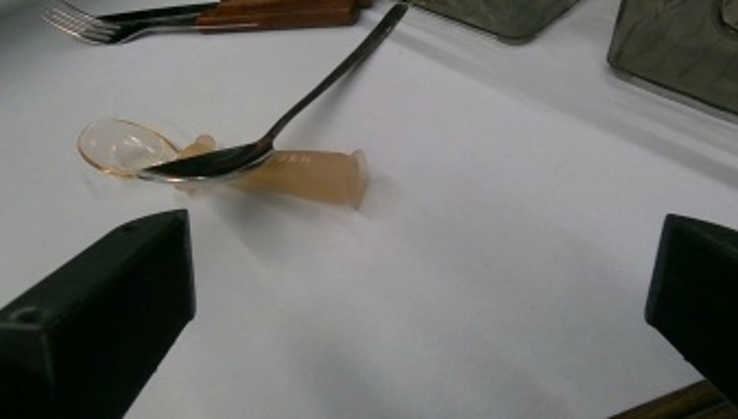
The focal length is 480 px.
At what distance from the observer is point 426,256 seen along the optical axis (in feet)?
0.518

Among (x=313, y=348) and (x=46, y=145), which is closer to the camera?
(x=313, y=348)

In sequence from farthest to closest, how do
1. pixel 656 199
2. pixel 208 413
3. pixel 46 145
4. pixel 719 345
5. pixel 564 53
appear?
1. pixel 46 145
2. pixel 564 53
3. pixel 656 199
4. pixel 208 413
5. pixel 719 345

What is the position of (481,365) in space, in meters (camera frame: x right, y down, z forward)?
(0.031, 0.043, 0.133)

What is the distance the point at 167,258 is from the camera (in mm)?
80

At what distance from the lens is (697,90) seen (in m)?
0.173

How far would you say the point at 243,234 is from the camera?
0.580 feet

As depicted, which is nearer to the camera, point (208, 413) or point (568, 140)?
point (208, 413)

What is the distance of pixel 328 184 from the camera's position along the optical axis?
17.1 cm

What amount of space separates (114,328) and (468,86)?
0.178 metres

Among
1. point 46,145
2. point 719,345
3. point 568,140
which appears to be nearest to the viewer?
point 719,345

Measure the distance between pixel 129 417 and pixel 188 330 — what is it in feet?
0.094

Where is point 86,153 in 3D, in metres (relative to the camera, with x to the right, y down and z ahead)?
(-0.134, -0.027, 0.224)

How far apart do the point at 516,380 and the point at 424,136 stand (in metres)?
0.101

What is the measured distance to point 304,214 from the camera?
17.8cm

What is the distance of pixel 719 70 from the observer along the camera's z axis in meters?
0.163

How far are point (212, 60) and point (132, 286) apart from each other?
0.717 feet

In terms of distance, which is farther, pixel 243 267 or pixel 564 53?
pixel 564 53

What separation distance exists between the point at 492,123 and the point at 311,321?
107 mm

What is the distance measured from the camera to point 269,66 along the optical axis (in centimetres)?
24.6

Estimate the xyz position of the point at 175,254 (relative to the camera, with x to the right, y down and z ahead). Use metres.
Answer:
(-0.033, 0.008, 0.083)

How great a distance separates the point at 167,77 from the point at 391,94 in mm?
131

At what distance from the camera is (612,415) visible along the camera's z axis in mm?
119
